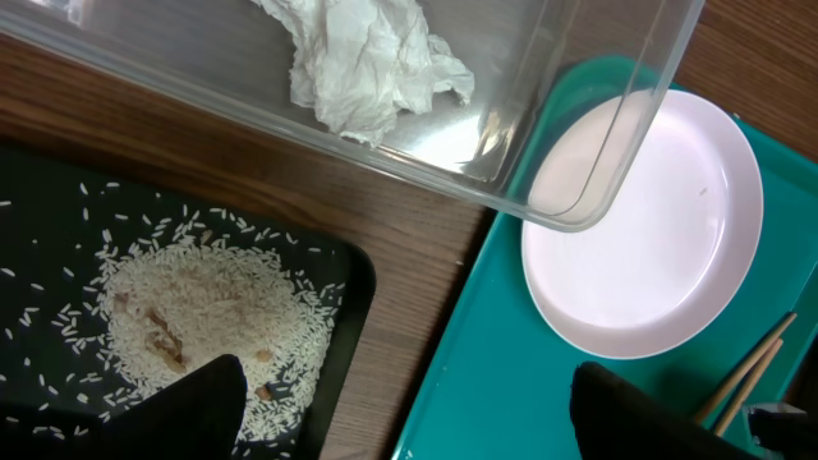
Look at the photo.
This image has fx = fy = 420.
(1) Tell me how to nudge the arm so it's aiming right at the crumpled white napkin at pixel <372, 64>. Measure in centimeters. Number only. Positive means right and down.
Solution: (-1.9, -5.6)
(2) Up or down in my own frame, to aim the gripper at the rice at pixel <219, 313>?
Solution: down
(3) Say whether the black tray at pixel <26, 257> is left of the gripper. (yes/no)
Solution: Yes
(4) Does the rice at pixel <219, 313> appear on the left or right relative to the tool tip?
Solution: left
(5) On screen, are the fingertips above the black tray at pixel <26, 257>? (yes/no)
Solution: No
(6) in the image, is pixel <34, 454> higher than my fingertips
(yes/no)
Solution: No
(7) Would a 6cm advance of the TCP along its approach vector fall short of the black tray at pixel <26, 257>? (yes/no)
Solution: Yes
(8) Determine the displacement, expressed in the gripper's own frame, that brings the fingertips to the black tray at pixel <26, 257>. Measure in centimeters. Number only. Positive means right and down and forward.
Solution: (-21.2, 4.1, 12.6)
